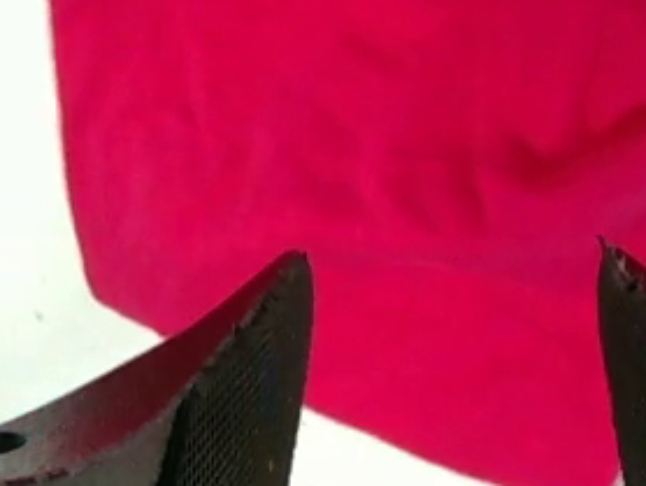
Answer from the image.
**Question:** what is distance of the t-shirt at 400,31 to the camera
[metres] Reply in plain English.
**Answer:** The camera sees the t-shirt at 400,31 at a depth of 0.242 m.

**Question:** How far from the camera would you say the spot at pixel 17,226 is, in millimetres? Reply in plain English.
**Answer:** The z-distance from the camera to the spot at pixel 17,226 is 405 mm.

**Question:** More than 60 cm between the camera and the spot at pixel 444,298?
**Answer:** Nope.

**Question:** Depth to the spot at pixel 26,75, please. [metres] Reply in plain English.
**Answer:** The spot at pixel 26,75 is at a depth of 0.361 m.

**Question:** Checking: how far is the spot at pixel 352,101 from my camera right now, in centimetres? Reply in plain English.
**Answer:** The distance from the camera to the spot at pixel 352,101 is 25.3 cm.

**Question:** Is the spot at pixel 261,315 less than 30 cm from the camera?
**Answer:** Yep.

